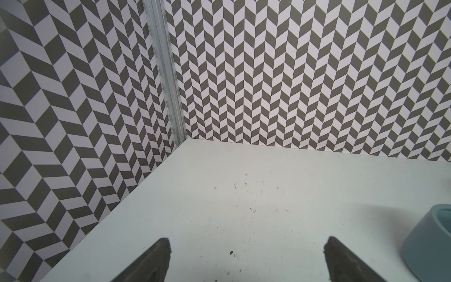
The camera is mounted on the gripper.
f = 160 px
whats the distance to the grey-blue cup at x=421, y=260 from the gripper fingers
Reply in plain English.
The fingertips are 24.7 centimeters from the grey-blue cup at x=421, y=260.
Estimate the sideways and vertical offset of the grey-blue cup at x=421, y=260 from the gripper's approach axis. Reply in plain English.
To line the gripper up with the grey-blue cup at x=421, y=260 in its own frame, it should move 21.8 centimeters to the right and 10.4 centimeters down.
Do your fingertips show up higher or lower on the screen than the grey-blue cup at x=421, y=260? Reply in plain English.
In the picture, the fingertips appear higher than the grey-blue cup at x=421, y=260.
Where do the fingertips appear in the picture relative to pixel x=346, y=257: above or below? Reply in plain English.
In the picture, the fingertips are above pixel x=346, y=257.
